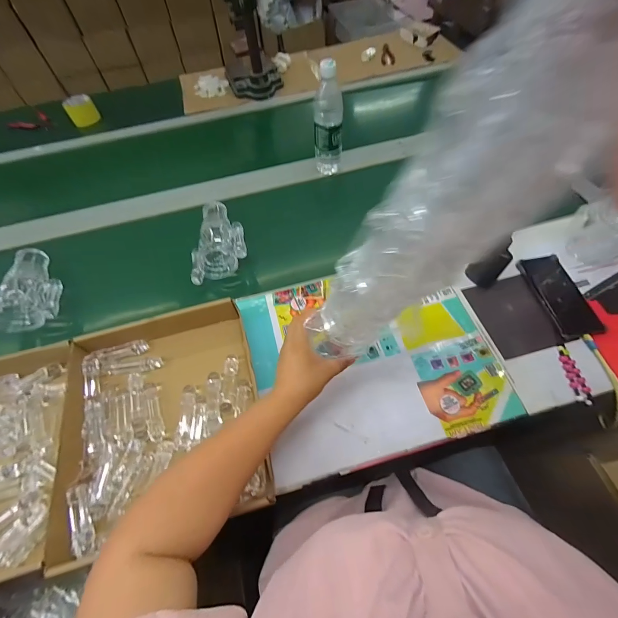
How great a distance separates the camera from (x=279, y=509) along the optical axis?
56.6cm

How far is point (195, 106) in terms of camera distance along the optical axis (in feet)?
3.31

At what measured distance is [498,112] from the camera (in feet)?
0.52

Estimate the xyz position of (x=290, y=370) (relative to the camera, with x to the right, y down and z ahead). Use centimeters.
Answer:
(-2.4, 8.0, 40.2)

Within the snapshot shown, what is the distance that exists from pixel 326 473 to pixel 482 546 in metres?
0.24

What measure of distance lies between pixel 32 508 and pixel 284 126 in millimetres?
1269

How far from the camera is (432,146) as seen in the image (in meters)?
0.19

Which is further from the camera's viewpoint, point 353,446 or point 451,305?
point 451,305

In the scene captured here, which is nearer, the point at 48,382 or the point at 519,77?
the point at 519,77

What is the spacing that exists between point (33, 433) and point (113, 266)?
14.95 inches

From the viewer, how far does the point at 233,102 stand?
40.07 inches

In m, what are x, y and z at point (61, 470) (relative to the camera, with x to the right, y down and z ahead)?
(-0.334, 0.219, 0.420)

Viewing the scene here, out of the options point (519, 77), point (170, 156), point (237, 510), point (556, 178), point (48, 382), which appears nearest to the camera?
point (519, 77)

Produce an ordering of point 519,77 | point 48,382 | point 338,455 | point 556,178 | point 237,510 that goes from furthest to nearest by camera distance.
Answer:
point 48,382, point 338,455, point 237,510, point 556,178, point 519,77

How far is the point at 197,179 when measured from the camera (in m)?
1.59

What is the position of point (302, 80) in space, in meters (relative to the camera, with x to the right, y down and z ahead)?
(-0.023, -0.778, 1.058)

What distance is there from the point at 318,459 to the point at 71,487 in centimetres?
33.5

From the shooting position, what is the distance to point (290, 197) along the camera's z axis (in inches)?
26.25

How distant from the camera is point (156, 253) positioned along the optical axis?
771 mm

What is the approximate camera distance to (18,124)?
3.254 ft

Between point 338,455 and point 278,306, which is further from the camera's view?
point 278,306

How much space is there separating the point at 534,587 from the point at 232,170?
5.614ft

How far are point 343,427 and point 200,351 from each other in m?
0.30
